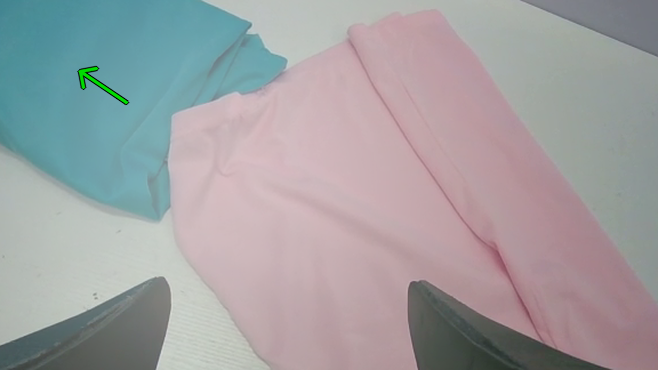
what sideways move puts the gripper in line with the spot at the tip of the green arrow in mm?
Roughly 175 mm to the left.
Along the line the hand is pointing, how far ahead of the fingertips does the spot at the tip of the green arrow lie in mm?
I'd say 238 mm.
